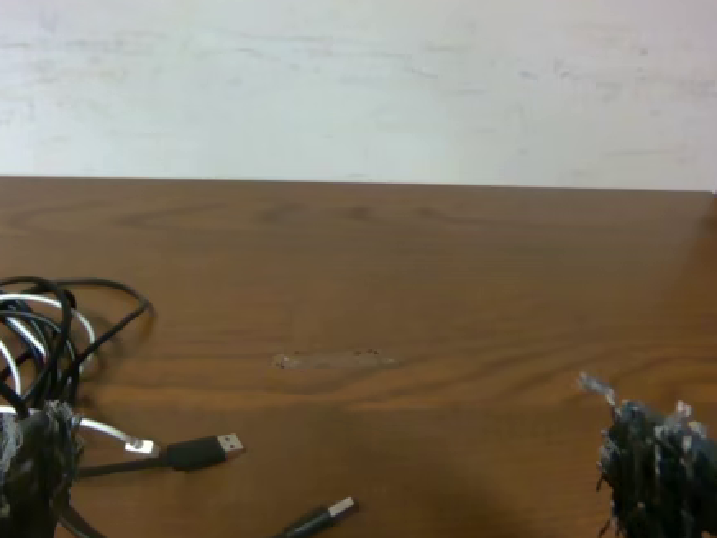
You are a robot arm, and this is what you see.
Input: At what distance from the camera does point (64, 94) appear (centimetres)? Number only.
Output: 53.5
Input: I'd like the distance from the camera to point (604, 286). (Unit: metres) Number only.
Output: 0.475
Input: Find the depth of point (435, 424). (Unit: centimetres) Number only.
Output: 32.1
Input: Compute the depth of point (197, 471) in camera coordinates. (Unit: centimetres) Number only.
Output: 27.7
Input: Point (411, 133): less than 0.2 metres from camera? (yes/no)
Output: no
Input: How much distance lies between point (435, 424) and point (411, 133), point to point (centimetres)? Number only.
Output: 37.3
